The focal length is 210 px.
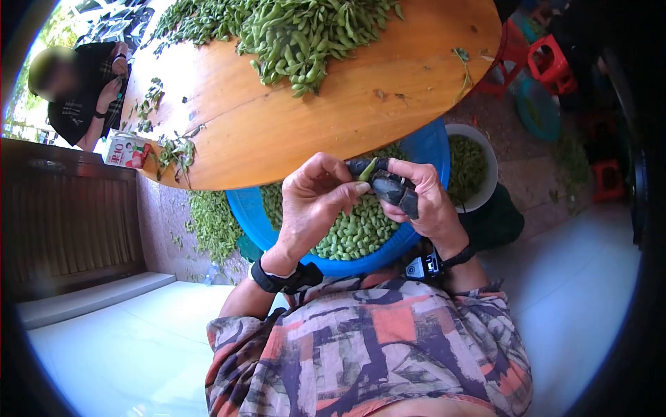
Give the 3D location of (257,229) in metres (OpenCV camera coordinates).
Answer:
(-0.122, 0.062, 0.387)

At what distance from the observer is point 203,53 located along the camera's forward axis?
321 millimetres

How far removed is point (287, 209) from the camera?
0.777 feet

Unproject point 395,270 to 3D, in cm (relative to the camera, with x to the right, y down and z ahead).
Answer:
(12.3, 12.4, 32.7)

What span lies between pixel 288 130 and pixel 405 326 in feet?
1.018

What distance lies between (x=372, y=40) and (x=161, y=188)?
1.632 meters

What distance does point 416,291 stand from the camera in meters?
0.256

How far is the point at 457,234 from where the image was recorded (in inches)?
8.65

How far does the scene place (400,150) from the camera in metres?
0.436

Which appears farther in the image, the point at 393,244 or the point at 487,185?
the point at 487,185

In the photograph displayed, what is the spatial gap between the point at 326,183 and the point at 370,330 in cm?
20.2

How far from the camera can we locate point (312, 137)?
28.4 cm

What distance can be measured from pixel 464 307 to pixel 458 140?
0.644 m

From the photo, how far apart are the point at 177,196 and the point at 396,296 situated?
1429 millimetres

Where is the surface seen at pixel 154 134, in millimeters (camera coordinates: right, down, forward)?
(-364, -136, 343)

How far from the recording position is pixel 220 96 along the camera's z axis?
308 millimetres

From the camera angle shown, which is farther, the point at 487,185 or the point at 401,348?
the point at 487,185

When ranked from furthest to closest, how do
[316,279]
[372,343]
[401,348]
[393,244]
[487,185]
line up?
[487,185]
[393,244]
[316,279]
[372,343]
[401,348]

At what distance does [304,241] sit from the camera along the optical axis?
23.6 cm

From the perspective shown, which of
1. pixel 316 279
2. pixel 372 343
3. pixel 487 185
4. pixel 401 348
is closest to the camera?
pixel 401 348

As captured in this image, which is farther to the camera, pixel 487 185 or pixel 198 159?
pixel 487 185

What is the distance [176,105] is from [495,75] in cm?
157.3

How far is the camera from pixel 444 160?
0.301 m
